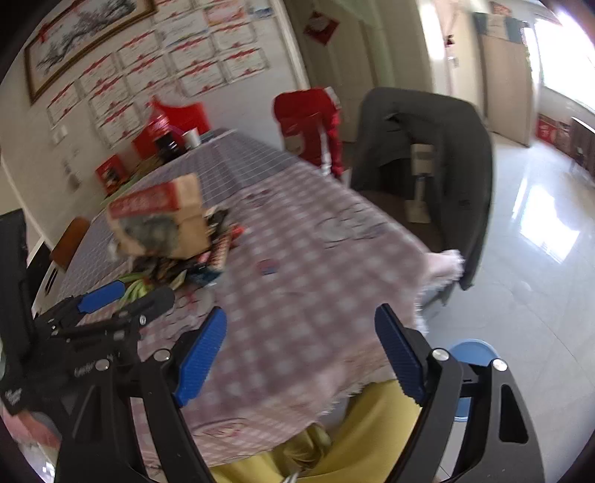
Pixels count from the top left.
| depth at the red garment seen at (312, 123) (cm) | 86.1 |
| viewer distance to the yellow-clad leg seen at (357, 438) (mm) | 237 |
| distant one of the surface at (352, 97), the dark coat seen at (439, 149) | surface at (352, 97) |
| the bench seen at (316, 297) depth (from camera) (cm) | 21.0 |
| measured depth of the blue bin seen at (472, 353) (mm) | 495 |
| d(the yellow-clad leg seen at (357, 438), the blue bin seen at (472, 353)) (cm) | 51.9 |
